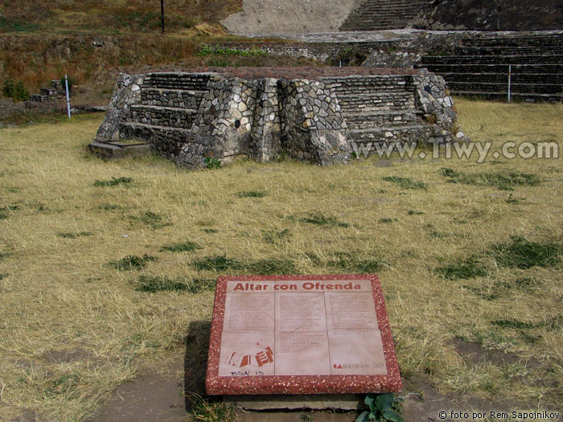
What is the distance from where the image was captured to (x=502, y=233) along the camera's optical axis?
5.62m

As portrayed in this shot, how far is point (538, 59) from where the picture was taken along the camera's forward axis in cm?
1677

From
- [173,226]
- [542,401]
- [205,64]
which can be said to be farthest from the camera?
[205,64]

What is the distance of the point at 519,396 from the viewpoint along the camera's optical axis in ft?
10.4

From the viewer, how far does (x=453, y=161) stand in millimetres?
9531

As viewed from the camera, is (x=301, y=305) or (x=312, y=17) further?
(x=312, y=17)

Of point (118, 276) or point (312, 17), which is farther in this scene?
point (312, 17)

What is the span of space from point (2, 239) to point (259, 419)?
401 centimetres

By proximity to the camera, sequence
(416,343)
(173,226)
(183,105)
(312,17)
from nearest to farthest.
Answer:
(416,343) < (173,226) < (183,105) < (312,17)

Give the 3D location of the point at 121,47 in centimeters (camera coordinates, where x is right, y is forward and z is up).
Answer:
(-659, 2231, 671)

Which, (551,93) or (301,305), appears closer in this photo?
(301,305)

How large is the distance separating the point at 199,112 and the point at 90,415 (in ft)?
23.6

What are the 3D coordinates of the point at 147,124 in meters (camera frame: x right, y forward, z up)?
(-2.70, 10.96, 1.75)

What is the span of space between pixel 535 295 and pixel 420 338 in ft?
4.07

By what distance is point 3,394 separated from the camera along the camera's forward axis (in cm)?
320

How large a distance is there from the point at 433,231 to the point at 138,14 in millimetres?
26906

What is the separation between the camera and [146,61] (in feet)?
72.6

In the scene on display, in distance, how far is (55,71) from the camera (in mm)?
19969

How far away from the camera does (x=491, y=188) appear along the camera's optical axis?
7.48 m

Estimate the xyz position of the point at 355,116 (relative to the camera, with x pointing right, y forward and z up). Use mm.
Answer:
(1371, 10117, 1753)

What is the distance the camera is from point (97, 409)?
10.2ft

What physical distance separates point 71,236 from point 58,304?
1.66m

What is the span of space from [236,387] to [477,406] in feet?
4.60
